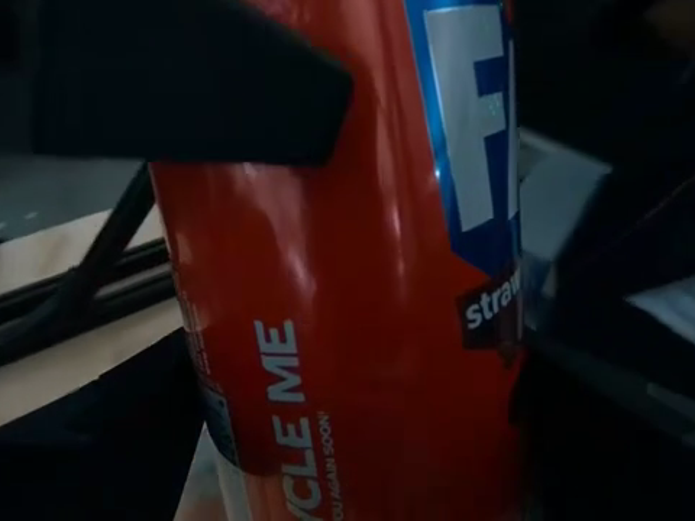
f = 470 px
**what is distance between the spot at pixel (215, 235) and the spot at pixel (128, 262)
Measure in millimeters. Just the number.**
441

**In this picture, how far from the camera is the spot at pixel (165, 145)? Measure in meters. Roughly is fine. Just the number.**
0.05

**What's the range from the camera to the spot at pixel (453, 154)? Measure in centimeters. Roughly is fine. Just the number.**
7

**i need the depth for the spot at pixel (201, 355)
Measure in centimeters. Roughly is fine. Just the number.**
8

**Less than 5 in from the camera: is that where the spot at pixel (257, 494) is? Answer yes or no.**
yes

